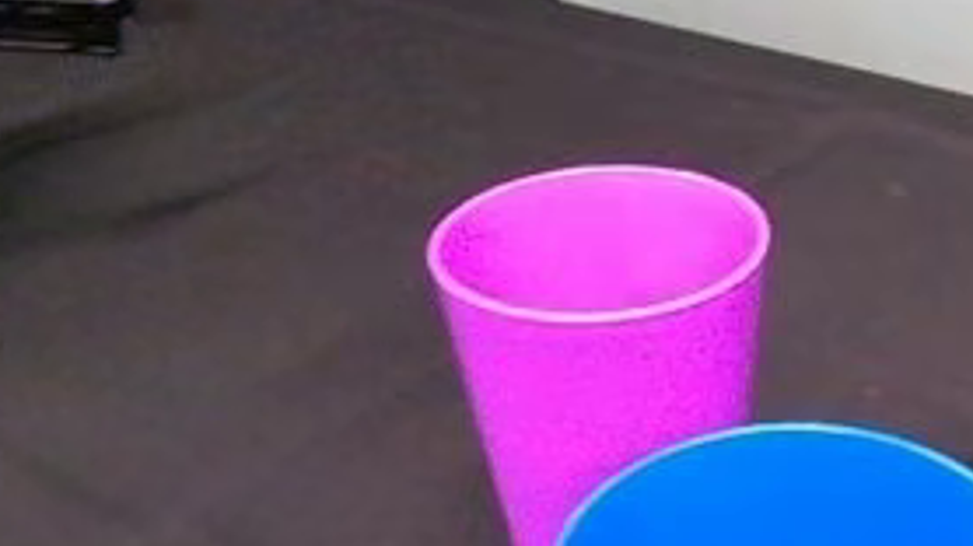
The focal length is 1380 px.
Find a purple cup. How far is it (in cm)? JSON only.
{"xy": [600, 341], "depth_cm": 23.6}
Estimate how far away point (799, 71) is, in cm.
56.4
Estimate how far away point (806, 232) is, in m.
0.441
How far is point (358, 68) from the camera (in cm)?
58.8
